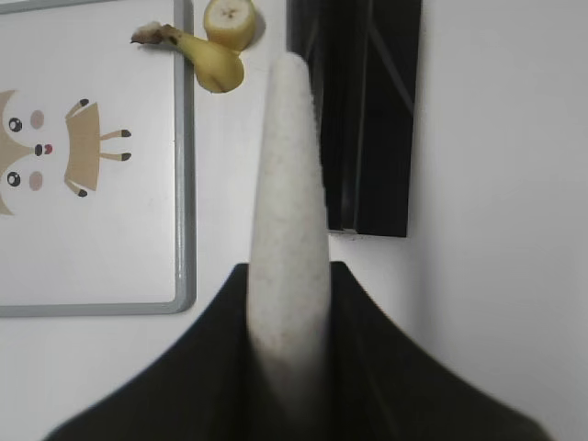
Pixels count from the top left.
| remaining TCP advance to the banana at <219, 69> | 21 cm |
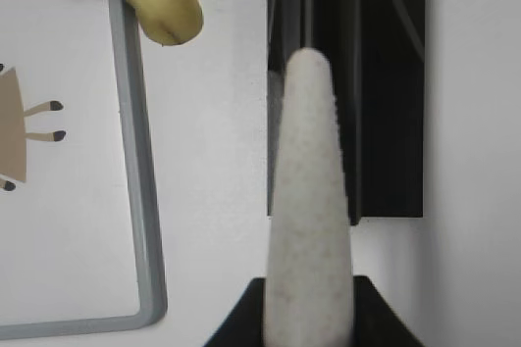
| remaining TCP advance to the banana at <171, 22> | 17 cm |
